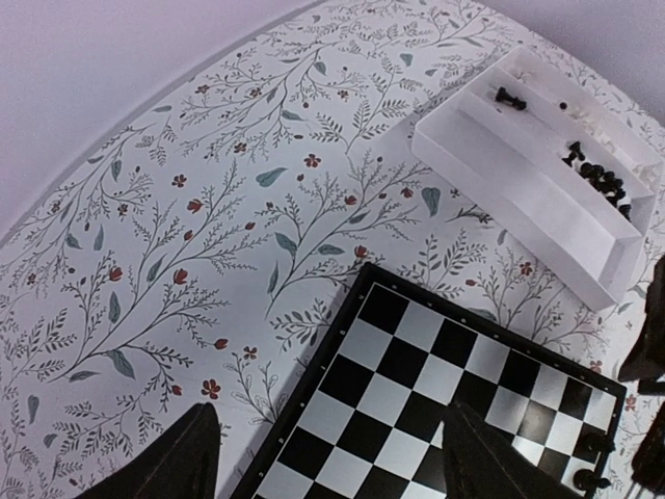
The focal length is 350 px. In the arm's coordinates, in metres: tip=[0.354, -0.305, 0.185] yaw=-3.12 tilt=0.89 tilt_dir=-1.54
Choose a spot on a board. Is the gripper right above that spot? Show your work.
Board: at (356, 431)
Going straight down, the gripper lands at: (332, 410)
Offset right in the image ≈ 0.018 m
Offset up in the image ≈ -0.016 m
Image right, in the arm's axes = (cos(yaw), sin(yaw)) = (cos(-3.12), sin(-3.12)) = (-1.000, -0.022)
Image up, in the arm's axes = (-sin(yaw), cos(yaw)) = (0.022, -1.000)
Move = offset right * image right + offset up * image up = 0.018 * (-1.000, -0.022) + (-0.016) * (0.022, -1.000) = (-0.018, 0.016) m
Goal = tip + move = (0.354, -0.305) + (-0.018, 0.016) = (0.336, -0.289) m
Length of the move = sqrt((-0.018)^2 + 0.016^2) = 0.024 m
Lined up (within 0.02 m)? 0.024 >= 0.02, so no
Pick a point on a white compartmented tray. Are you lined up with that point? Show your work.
White compartmented tray: at (500, 153)
Going straight down, the gripper lands at: (332, 410)
Offset right in the image ≈ 0.186 m
Offset up in the image ≈ 0.250 m
Image right, in the arm's axes = (cos(yaw), sin(yaw)) = (cos(-3.12), sin(-3.12)) = (-1.000, -0.022)
Image up, in the arm's axes = (-sin(yaw), cos(yaw)) = (0.022, -1.000)
Move = offset right * image right + offset up * image up = 0.186 * (-1.000, -0.022) + 0.250 * (0.022, -1.000) = (-0.180, -0.254) m
Goal = tip + move = (0.354, -0.305) + (-0.180, -0.254) = (0.174, -0.559) m
Length of the move = sqrt((-0.180)^2 + (-0.254)^2) = 0.311 m
Lined up (within 0.02 m)? 0.311 >= 0.02, so no
